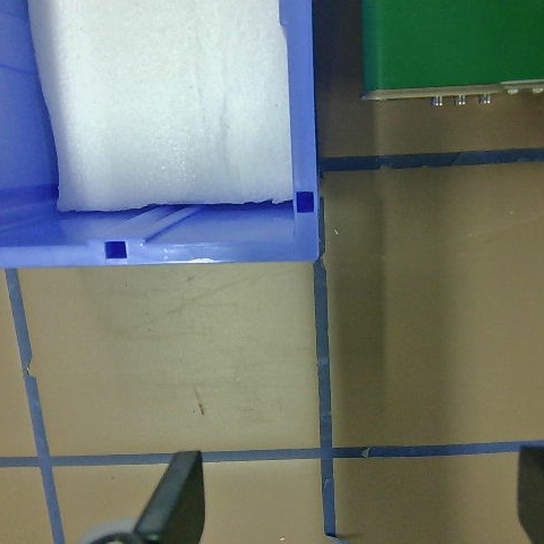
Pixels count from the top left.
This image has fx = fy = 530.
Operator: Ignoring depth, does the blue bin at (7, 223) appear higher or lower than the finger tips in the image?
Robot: higher
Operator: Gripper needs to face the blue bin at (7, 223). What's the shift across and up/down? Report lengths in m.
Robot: left by 0.198 and up by 0.070
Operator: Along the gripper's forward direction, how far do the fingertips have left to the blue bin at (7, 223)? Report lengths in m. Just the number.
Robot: 0.161
